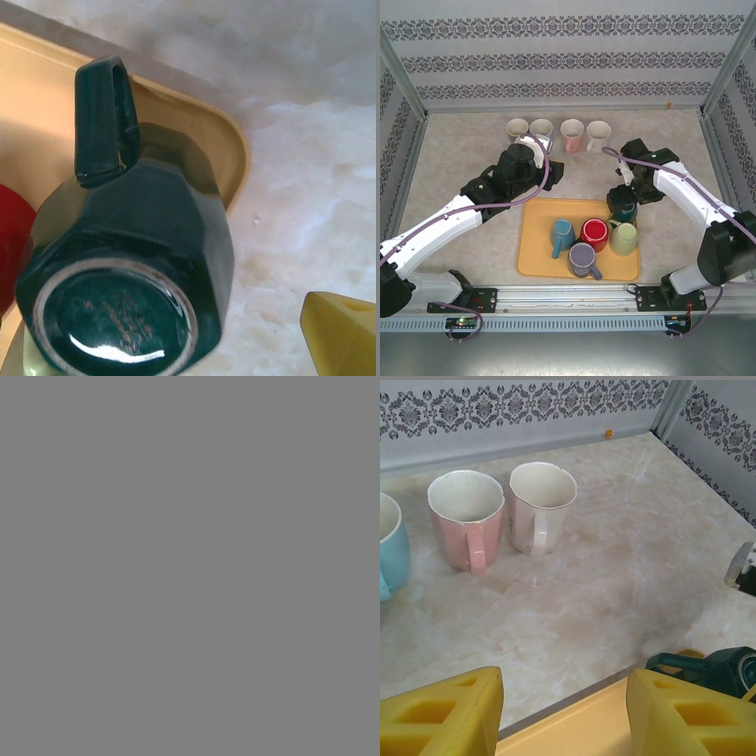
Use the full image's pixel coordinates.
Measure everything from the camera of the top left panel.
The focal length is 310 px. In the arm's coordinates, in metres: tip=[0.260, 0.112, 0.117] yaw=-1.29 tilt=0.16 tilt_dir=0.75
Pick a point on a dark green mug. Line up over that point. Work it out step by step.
Dark green mug: pixel (133, 258)
Going straight down, the gripper lands at: (151, 307)
Gap right in the image ≈ -0.004 m
Gap up in the image ≈ 0.022 m
Image right, in the arm's axes = (cos(yaw), sin(yaw)) = (cos(-1.29), sin(-1.29)) = (0.277, -0.961)
Image up, in the arm's axes = (-sin(yaw), cos(yaw)) = (0.961, 0.277)
Move = gap right · image right + gap up · image up = -0.004 · (0.277, -0.961) + 0.022 · (0.961, 0.277) = (0.020, 0.010) m
Target = tip + move = (0.260, 0.112) + (0.020, 0.010) = (0.280, 0.122) m
Distance to move = √(0.020² + 0.010²) = 0.022 m
Lined up before moving (within 0.02 m)? 0.022 ≥ 0.02, so no
